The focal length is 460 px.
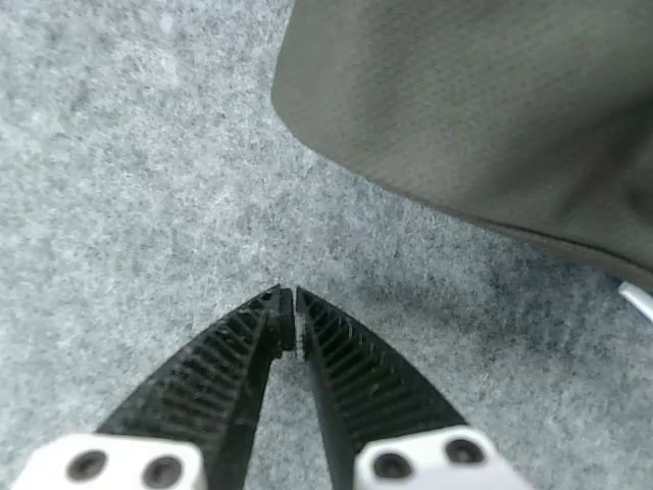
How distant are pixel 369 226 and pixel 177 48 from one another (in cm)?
7.7

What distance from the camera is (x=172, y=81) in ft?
0.444

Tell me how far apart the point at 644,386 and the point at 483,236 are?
7.2cm

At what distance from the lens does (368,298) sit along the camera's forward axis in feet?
0.459

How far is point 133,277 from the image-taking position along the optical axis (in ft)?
0.434

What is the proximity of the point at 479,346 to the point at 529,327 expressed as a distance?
0.057 ft

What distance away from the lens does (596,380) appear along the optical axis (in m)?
0.148

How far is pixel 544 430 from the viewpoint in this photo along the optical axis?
0.145m

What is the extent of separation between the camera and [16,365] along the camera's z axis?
12.8 centimetres

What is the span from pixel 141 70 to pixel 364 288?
91mm

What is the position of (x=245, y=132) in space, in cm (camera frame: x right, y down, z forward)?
(-2.2, -3.2, 13.7)

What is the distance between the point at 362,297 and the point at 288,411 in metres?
0.040

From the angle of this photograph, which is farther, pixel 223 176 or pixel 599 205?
pixel 223 176

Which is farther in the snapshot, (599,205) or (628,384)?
(628,384)

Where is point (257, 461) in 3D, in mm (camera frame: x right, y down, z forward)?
(-18, 65, 135)

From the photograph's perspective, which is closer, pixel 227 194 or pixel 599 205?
pixel 599 205

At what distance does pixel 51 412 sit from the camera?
5.06 inches

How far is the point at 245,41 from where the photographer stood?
0.454 ft

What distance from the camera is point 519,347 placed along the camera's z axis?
14.5 cm

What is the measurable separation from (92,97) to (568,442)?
0.582 feet

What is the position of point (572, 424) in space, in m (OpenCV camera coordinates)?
(0.079, 0.058, 0.146)
